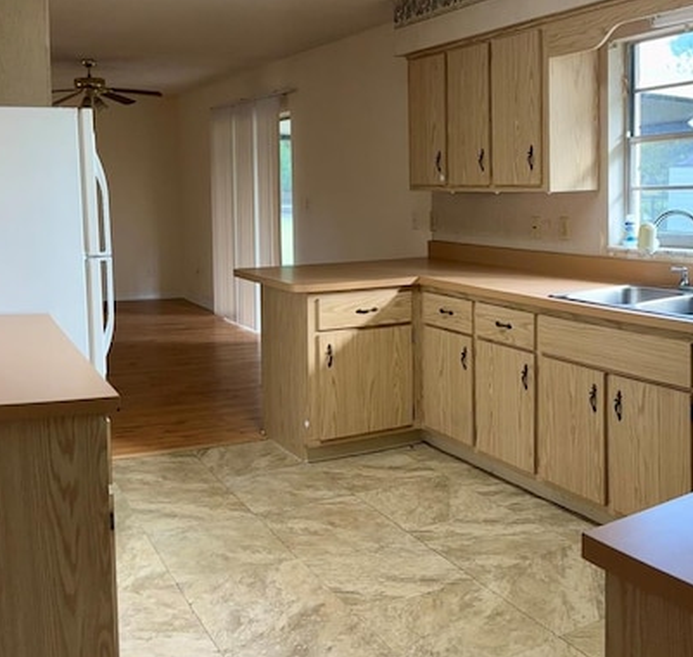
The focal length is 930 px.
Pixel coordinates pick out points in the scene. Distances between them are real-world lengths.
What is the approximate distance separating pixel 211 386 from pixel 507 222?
2.31m

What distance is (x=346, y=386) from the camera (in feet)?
13.7

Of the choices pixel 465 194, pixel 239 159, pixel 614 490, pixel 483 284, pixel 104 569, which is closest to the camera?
pixel 104 569

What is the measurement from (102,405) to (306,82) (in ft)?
16.9

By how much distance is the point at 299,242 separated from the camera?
707cm

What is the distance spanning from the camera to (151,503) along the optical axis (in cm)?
373

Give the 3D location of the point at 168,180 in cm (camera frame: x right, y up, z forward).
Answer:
(-198, 165, 1036)

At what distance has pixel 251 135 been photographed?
7933mm

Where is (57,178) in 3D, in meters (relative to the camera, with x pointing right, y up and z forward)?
(-1.12, 0.58, 3.63)

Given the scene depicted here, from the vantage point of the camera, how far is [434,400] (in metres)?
4.24

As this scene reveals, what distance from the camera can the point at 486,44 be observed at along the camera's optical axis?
4.20 m

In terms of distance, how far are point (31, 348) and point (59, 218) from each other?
3.78ft

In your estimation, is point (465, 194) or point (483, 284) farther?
point (465, 194)

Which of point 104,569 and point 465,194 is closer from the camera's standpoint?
point 104,569

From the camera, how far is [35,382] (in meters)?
2.13

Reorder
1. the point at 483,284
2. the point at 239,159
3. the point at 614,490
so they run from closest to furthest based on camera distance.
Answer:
1. the point at 614,490
2. the point at 483,284
3. the point at 239,159

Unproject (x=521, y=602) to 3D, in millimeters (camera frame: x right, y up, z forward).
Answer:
(520, -812, 2766)

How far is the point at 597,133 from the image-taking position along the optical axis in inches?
156

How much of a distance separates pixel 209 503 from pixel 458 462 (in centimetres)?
113

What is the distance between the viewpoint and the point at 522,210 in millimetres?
4440

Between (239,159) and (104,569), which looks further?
(239,159)

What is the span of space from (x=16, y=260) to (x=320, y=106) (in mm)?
3338

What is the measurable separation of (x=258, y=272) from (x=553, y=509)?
1845 millimetres
